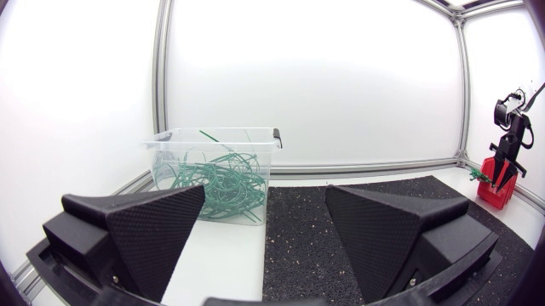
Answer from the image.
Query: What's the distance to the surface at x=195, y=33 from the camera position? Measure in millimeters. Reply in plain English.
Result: Approximately 557mm.
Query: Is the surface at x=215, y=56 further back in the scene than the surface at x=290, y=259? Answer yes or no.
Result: Yes
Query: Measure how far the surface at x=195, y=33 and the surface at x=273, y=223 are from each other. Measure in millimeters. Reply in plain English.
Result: Just about 617mm.
